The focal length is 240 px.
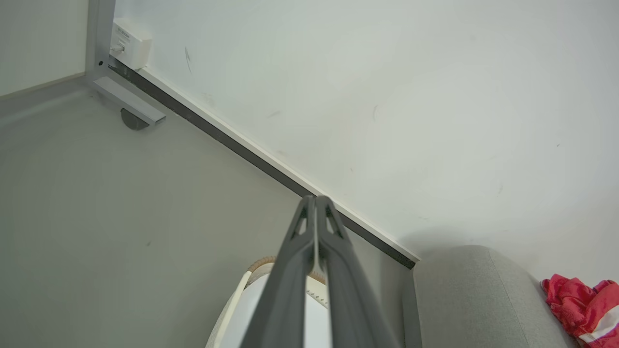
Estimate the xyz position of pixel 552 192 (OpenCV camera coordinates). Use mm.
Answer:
(671, 23, 628)

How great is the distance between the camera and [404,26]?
485 millimetres

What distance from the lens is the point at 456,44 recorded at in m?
0.484

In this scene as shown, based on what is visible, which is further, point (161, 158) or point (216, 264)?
point (161, 158)

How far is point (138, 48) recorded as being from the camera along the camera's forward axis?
573mm

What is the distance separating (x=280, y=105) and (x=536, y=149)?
2.182 ft

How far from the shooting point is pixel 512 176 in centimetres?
62.5

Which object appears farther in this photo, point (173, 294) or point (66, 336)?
point (173, 294)

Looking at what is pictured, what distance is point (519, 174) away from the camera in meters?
0.618

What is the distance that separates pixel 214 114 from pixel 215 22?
236 mm

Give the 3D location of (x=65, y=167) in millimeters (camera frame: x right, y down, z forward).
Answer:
(-488, -34, 448)

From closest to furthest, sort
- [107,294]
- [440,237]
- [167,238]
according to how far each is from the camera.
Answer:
[107,294] → [167,238] → [440,237]

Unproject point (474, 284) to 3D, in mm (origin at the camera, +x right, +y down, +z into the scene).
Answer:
(397, 242, 559)

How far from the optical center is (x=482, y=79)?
51.2cm

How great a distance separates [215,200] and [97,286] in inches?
11.29

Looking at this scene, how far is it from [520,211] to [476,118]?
1.147 ft

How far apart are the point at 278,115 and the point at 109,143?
409mm

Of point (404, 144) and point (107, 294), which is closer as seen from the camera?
point (107, 294)

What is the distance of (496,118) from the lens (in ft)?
1.810

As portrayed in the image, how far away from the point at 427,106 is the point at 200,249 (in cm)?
62.1

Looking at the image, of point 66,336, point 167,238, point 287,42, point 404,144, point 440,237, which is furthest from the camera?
point 440,237

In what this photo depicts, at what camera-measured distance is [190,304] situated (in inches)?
17.19

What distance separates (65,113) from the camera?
1.666 feet
